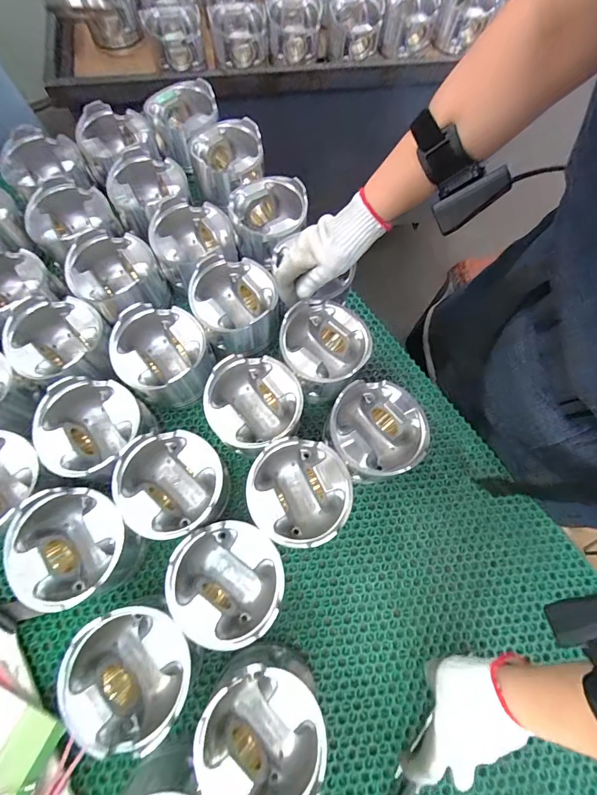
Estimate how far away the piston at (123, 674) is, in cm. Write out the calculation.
Edges: (135, 605), (135, 757)
Physical size ~ 15.0 cm
Size in the image = 757 - 605 = 152 px
Focal length ~ 360 px
Distance from the camera = focal length * physical size / size in the image = 360 * 15.0 / 152 = 35.5 cm
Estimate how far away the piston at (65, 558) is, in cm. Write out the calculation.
Edges: (2, 550), (144, 550)
Physical size ~ 15.4 cm
Size in the image = 144 - 2 = 142 px
Distance from the camera = focal length * physical size / size in the image = 360 * 15.4 / 142 = 39.0 cm
